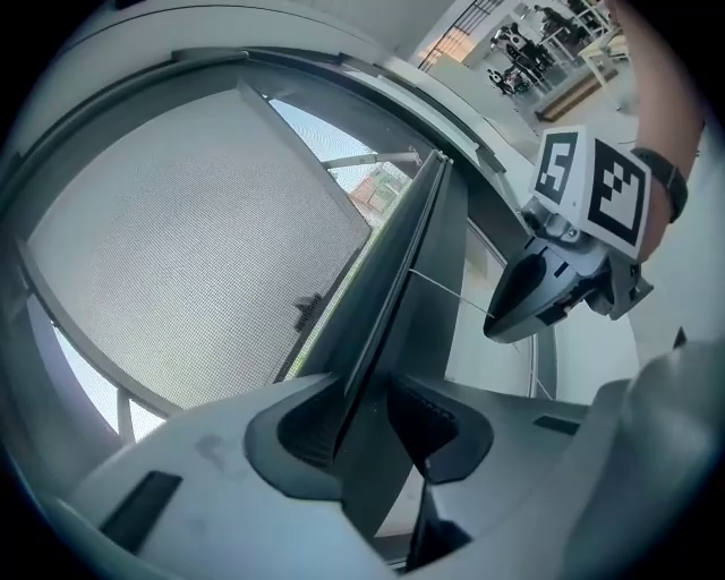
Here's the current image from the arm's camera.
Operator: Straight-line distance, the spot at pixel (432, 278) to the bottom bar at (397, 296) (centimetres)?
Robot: 5
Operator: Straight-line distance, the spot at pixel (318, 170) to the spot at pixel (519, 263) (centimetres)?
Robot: 62
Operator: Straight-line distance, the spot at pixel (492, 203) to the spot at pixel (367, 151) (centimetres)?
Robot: 40
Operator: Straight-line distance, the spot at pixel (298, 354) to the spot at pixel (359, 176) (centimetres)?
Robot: 57
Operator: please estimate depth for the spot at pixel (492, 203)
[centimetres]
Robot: 41
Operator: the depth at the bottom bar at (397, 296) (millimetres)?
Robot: 130
